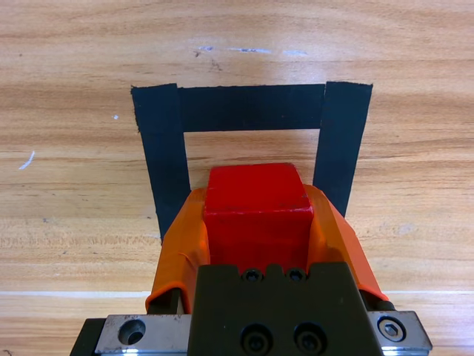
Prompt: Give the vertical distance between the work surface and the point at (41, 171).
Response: 0.000 m

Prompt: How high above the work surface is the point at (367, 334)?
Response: 0.090 m

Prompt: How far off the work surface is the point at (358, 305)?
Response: 0.083 m

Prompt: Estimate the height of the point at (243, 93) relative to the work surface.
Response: 0.000 m

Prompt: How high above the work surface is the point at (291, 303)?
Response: 0.082 m

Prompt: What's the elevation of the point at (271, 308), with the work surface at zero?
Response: 0.083 m

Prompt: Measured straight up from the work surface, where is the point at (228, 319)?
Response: 0.086 m

